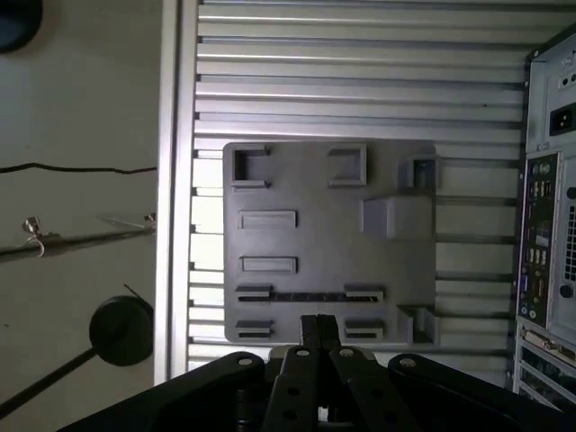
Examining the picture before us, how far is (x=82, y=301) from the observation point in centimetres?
120.5

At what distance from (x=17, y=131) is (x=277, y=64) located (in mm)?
1229

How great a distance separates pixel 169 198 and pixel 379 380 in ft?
1.057

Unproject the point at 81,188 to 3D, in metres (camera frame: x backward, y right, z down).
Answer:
(-1.189, -0.698, -0.105)

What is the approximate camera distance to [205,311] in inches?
14.81

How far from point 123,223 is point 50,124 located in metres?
0.414

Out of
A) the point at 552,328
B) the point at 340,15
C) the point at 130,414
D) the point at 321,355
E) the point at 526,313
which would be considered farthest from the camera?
the point at 340,15

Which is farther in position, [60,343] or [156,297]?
[60,343]

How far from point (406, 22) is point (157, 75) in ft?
3.320

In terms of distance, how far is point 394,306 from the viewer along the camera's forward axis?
363 mm

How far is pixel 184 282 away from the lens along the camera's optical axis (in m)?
0.376

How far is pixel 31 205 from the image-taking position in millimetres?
1199

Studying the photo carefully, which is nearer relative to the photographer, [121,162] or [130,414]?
[130,414]

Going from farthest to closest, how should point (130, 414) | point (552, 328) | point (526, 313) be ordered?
point (526, 313) > point (552, 328) > point (130, 414)

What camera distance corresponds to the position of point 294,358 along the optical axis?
0.115 meters

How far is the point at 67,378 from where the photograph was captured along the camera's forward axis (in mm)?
1216

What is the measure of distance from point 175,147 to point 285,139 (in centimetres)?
11.8

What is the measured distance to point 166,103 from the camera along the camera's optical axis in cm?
37.2

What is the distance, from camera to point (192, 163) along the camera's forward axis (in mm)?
376

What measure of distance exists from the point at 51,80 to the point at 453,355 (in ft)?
4.586

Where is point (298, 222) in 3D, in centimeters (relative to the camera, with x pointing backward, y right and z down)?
(-36.3, 1.0, 0.3)

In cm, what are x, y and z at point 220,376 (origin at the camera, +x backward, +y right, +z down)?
(-10.3, -2.0, 4.6)
